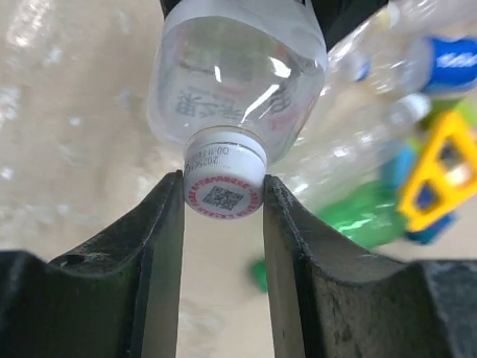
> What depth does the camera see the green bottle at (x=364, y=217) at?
39.1 centimeters
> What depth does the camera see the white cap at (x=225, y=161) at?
13.7 centimeters
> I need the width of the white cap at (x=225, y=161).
2.7 centimeters
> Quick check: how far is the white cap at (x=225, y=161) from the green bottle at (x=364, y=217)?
29.5 centimeters
